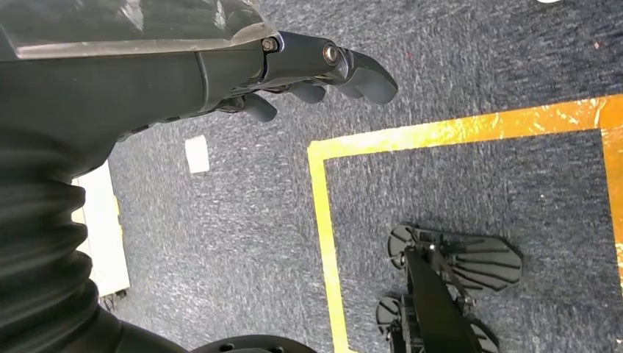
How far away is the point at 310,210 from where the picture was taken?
1.375 ft

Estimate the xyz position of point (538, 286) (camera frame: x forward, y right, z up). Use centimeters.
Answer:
(27.4, 19.7, -9.4)

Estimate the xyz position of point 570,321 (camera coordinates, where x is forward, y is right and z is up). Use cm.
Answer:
(26.5, 21.8, -12.0)

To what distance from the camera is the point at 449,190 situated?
0.308m

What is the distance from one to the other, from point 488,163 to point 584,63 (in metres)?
0.099

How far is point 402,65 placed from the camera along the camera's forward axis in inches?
12.53

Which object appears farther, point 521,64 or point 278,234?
point 278,234

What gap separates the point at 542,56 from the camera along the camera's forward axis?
0.819 feet

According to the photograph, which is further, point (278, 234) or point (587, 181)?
point (278, 234)

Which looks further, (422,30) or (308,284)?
(308,284)

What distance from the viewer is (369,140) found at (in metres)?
0.352

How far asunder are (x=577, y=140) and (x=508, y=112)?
0.175 ft

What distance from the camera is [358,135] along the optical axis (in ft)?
1.180

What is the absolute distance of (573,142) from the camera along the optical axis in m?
0.246

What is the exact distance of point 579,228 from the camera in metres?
0.252

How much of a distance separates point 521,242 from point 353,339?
23.9 cm

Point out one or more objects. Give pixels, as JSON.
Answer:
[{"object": "floor", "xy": [243, 220]}]

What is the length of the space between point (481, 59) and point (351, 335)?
348 mm
